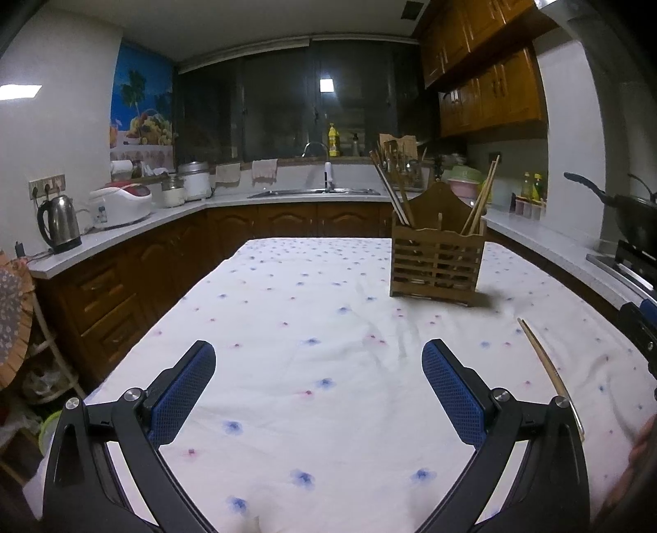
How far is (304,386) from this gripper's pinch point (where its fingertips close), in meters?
0.12

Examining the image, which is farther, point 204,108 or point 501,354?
point 204,108

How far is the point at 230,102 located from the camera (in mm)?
1803

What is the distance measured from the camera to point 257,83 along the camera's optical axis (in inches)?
68.23

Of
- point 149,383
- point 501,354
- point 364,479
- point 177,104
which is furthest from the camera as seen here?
point 177,104

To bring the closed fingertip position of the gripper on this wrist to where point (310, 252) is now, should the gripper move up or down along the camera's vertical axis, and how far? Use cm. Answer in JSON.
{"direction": "up", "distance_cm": 7.7}

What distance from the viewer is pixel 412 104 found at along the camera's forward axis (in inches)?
65.91

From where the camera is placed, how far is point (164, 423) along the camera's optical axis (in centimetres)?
6.0

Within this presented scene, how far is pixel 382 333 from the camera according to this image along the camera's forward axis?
30.2 cm

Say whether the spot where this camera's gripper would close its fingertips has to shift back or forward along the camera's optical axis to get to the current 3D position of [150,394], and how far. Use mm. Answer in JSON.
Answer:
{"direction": "back", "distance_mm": 67}

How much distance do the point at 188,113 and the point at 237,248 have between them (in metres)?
1.55

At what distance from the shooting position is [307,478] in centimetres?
13.6

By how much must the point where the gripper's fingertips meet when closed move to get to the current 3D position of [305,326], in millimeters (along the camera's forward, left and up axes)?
(192, 14, -39)

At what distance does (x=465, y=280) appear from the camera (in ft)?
1.11

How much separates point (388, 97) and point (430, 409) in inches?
86.85

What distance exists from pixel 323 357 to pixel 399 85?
223.7cm

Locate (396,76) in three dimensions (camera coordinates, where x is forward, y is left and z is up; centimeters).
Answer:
(159.7, -67.8, 163.4)

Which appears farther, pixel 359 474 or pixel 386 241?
pixel 386 241

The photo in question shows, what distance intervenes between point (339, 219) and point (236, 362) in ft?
4.01

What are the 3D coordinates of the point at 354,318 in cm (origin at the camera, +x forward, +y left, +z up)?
(33.6, -5.1, -6.6)

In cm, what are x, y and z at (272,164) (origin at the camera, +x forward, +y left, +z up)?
(180.4, 33.6, 80.7)

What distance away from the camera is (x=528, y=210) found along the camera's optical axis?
858 mm

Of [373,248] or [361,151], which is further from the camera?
[361,151]

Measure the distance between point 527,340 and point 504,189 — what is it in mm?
1107

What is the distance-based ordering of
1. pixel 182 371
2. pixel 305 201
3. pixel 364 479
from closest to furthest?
pixel 182 371 < pixel 364 479 < pixel 305 201

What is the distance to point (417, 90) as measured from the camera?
1.62 m

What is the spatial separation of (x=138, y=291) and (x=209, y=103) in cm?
187.3
